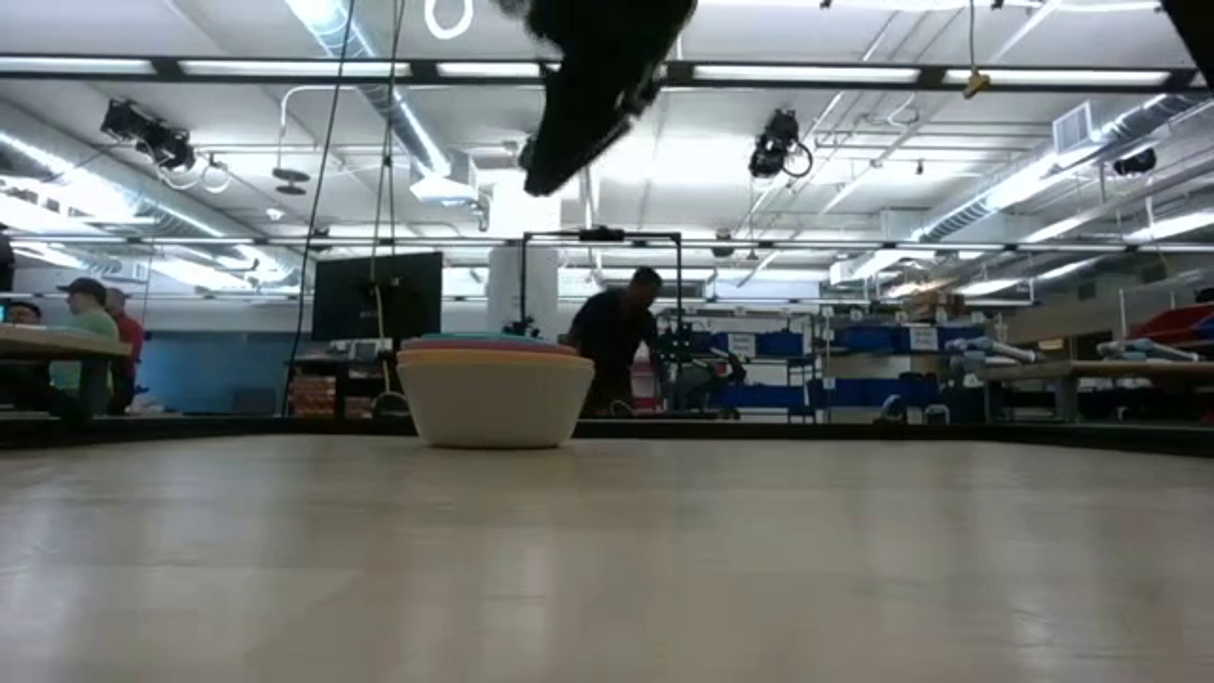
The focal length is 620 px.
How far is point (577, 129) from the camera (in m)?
0.364
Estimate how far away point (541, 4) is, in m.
0.290
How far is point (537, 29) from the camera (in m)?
0.293
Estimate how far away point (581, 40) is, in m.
0.292
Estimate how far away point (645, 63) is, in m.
0.296
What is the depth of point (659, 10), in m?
0.348
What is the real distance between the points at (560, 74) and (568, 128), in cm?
3.4
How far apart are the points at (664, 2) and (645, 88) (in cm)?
8.7
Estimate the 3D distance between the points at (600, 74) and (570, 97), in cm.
6.8
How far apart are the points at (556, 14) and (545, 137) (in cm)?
8.4
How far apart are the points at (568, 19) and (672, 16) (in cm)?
9.1
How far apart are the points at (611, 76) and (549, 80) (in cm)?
6.7
